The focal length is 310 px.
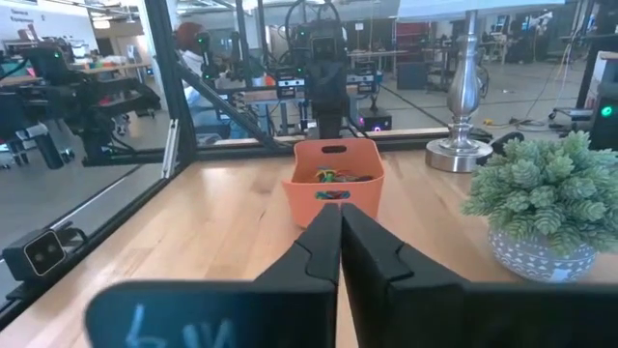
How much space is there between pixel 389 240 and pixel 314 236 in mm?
19

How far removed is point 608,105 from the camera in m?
2.45

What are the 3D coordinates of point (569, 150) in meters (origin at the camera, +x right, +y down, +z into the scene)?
(0.246, -0.022, 0.291)

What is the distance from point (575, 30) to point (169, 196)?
4545mm

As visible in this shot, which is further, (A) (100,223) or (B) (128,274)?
(A) (100,223)

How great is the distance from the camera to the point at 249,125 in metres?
0.73

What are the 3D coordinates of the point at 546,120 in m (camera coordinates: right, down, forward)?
(2.135, -0.479, 2.772)

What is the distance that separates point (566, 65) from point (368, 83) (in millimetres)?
4181

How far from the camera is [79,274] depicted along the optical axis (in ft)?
1.28

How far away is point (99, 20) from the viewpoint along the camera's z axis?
3406 mm

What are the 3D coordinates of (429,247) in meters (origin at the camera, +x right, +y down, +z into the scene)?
(0.154, 0.093, 0.392)

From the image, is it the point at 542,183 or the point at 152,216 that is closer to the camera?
the point at 542,183

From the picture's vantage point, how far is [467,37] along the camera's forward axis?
21.84 inches

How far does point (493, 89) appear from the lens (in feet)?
11.75

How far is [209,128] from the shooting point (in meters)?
0.86

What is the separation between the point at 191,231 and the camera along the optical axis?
469 mm

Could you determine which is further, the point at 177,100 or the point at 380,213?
the point at 177,100

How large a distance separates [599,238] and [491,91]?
3933mm

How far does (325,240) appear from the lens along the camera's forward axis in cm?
7.8

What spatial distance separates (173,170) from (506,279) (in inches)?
25.62

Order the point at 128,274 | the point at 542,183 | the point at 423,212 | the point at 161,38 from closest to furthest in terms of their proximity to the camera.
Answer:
1. the point at 542,183
2. the point at 128,274
3. the point at 423,212
4. the point at 161,38

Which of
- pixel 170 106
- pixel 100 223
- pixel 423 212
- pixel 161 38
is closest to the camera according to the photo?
pixel 423 212

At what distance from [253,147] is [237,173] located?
0.392ft
